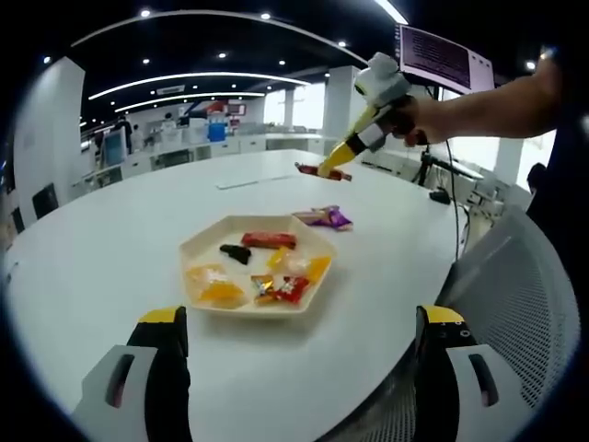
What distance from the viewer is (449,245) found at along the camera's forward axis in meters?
0.335

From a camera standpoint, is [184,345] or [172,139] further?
[172,139]

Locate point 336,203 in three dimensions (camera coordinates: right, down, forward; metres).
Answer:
(0.091, -0.053, 0.484)

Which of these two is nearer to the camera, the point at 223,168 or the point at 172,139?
the point at 223,168

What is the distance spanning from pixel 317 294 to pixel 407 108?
0.284 m

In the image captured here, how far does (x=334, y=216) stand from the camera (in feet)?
1.282

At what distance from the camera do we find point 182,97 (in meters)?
4.461

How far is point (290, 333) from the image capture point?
17.7 cm

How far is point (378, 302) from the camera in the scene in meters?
0.216

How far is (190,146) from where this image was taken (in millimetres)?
1957

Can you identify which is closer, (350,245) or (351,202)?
(350,245)

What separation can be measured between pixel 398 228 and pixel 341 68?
4.701m

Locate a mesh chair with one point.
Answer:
(515, 304)

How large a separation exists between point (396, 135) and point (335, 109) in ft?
14.574

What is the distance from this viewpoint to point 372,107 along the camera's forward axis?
0.816 ft

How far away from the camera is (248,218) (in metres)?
0.327

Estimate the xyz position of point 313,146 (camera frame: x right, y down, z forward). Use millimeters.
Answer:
(223, -1330, 3122)

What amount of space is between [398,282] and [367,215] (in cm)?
22.0
